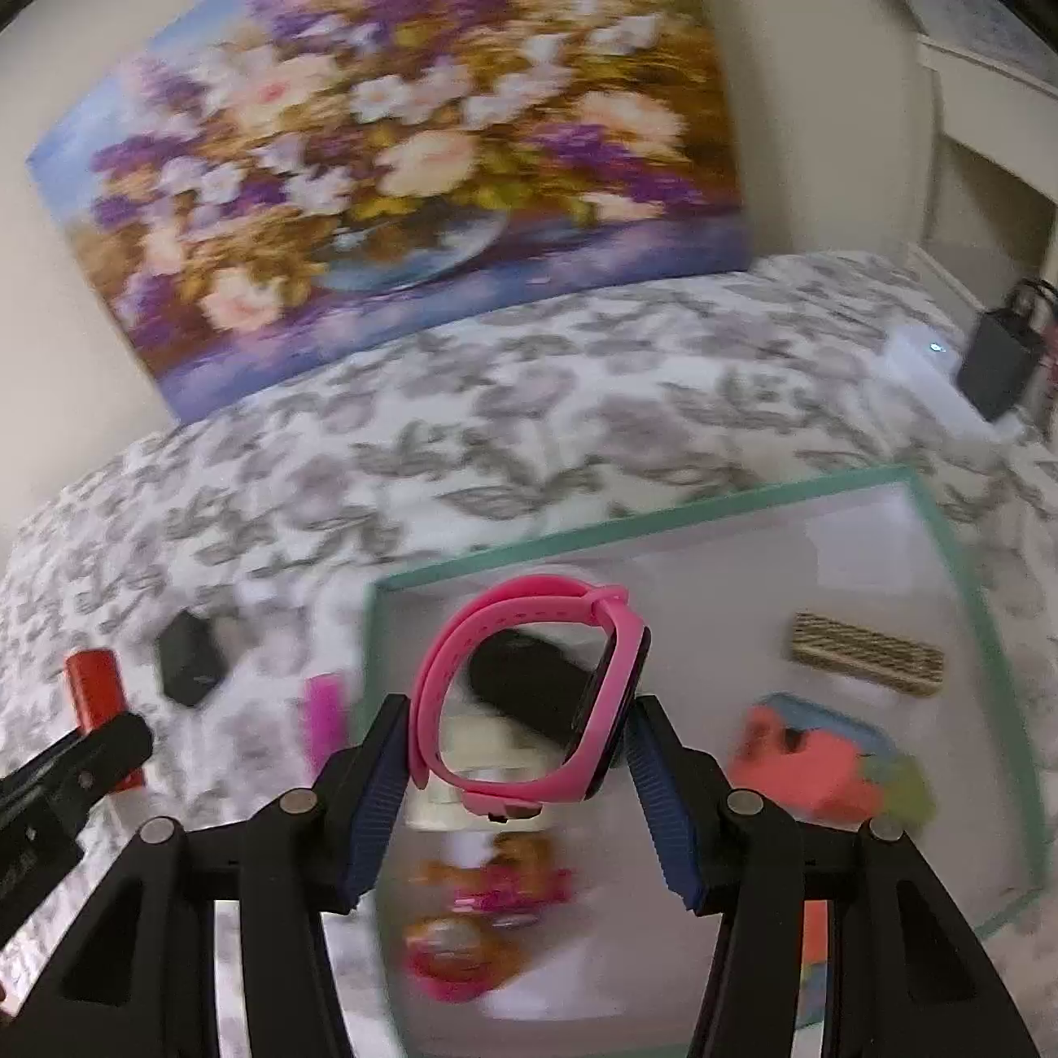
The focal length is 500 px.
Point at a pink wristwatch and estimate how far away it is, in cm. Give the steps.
Position in the image: (441, 676)
Opposite edges: (480, 813), (563, 576)
Apparent size = √((563 − 480)² + (813 − 576)²) = 251 px
Real size ≈ 6.2 cm
Depth = focal length × real size / apparent size = 500 × 6.2 / 251 = 12.4 cm
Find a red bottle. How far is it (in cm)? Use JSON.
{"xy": [93, 692], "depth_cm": 12.2}
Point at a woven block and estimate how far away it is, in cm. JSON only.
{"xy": [863, 656], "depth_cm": 17.7}
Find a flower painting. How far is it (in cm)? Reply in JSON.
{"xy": [384, 180], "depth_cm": 28.8}
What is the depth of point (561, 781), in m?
0.10
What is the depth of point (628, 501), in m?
0.26
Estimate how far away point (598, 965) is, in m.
0.16
